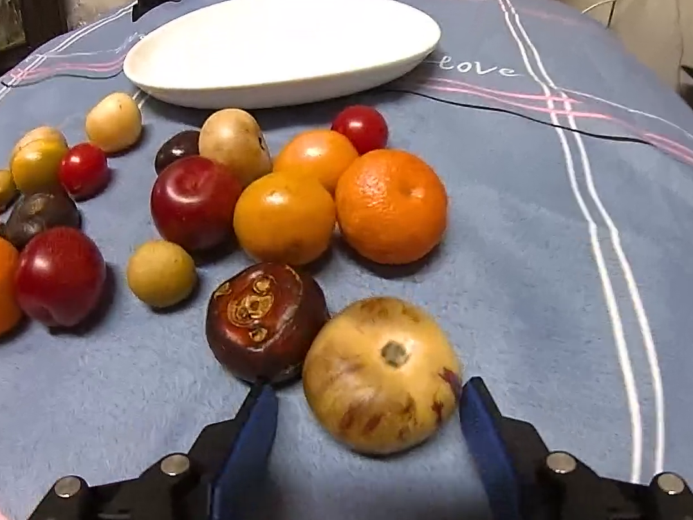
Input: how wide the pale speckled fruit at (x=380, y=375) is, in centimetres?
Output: 4.3 cm
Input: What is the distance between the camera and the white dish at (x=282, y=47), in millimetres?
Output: 295 mm
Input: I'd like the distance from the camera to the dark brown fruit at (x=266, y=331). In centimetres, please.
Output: 11.5 cm
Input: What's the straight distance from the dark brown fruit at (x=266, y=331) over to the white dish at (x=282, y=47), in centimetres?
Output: 29.0 cm
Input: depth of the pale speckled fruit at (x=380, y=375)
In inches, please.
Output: 3.9 in
